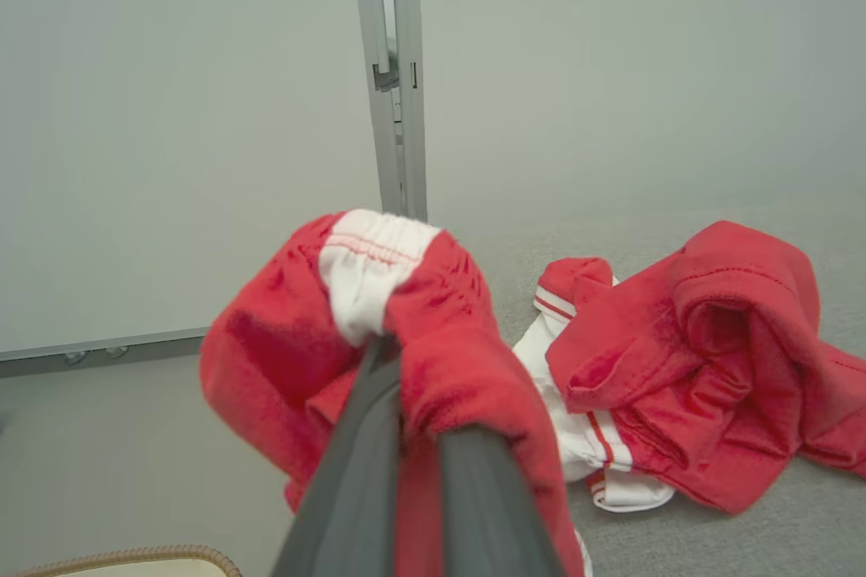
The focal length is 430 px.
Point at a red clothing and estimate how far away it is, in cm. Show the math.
Location: (688, 351)
Edge pixels: (693, 237), (749, 505)
Apparent span = sqrt((749 - 693)^2 + (505 - 237)^2) = 274 px
True span ≈ 14.1 cm
Distance = focal length * true span / apparent span = 430 * 14.1 / 274 = 22.1 cm
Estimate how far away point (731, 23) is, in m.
0.653
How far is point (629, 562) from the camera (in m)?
0.203
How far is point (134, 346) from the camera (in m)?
0.951
